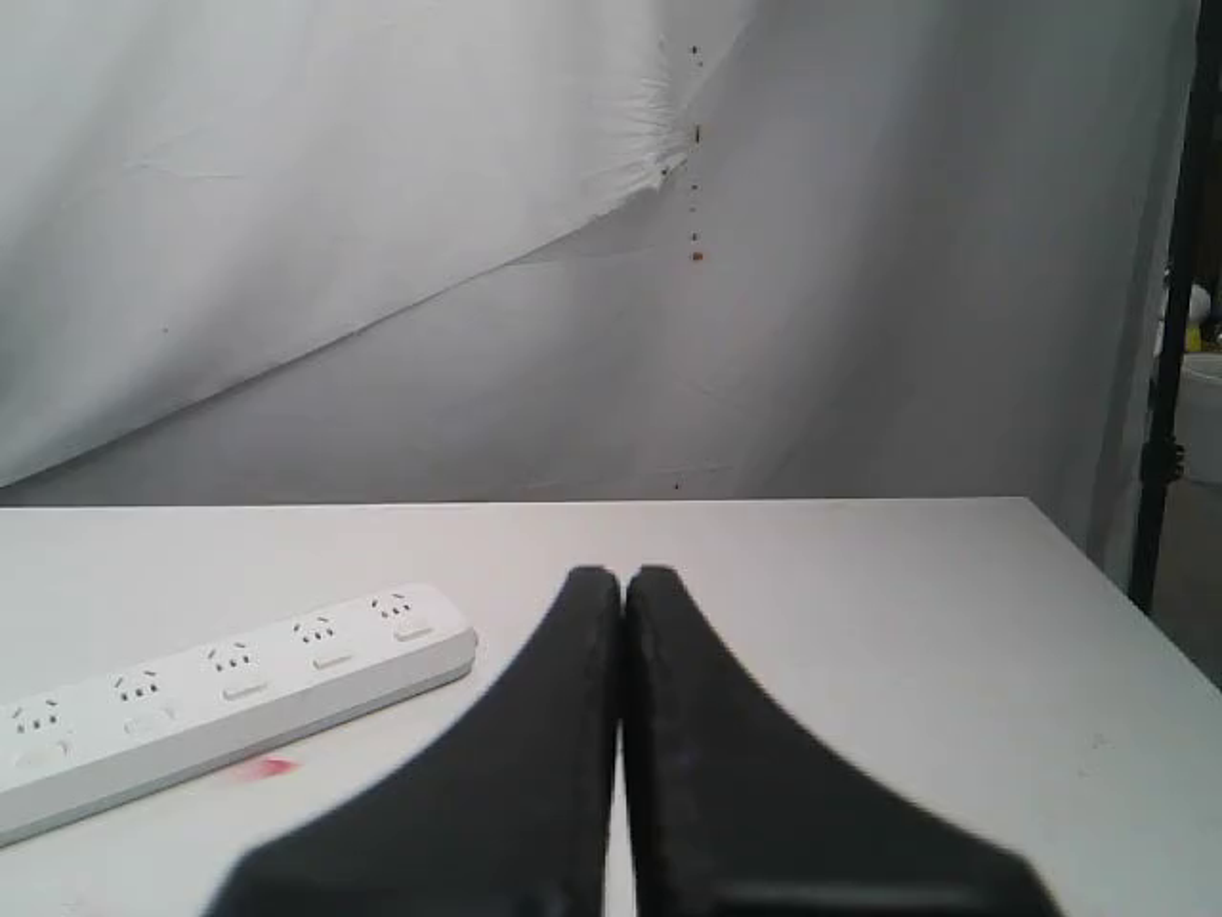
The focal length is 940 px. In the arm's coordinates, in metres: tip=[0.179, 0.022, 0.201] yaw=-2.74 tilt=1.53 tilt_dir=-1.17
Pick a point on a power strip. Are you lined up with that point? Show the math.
Power strip: at (212, 698)
Going straight down, the gripper lands: below the image
Offset right in the image ≈ -0.187 m
Offset up in the image ≈ 0.266 m
Image right, in the arm's axes = (cos(yaw), sin(yaw)) = (cos(-2.74), sin(-2.74)) = (-0.920, -0.391)
Image up, in the arm's axes = (-sin(yaw), cos(yaw)) = (0.391, -0.920)
Move = offset right × image right + offset up × image up = -0.187 × (-0.920, -0.391) + 0.266 × (0.391, -0.920) = (0.276, -0.172) m
New position = tip + move = (0.179, 0.022) + (0.276, -0.172) = (0.455, -0.150) m
Length of the move = √(0.276² + (-0.172)²) = 0.325 m
Lined up (within 0.02 m)? 0.325 ≥ 0.02, so no
